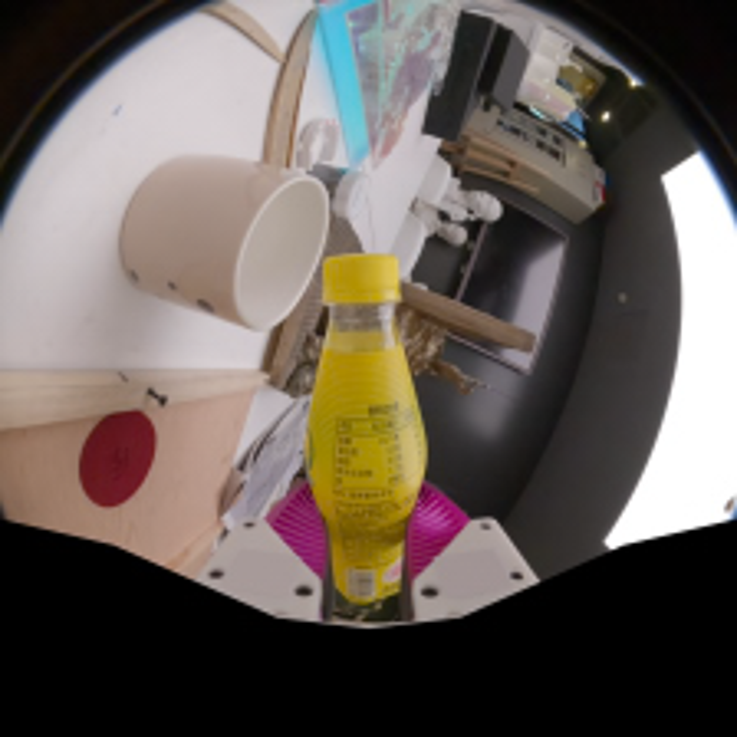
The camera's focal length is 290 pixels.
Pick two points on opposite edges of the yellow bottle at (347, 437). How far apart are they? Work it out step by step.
Physical size ≈ 4.4 cm
Endpoints: (307, 437), (422, 437)
Apparent size = 422 - 307 = 115 px
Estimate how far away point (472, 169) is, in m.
2.16
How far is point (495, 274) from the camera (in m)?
2.27
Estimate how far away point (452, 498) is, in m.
2.53
